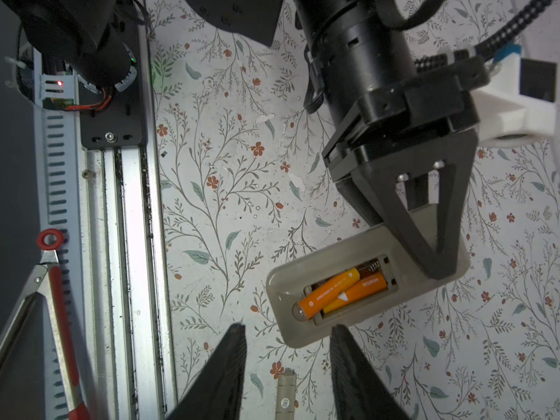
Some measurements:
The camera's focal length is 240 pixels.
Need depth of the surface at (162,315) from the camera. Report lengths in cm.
29.4cm

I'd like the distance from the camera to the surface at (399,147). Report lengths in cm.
12.0cm

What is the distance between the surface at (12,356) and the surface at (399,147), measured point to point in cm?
41.4cm

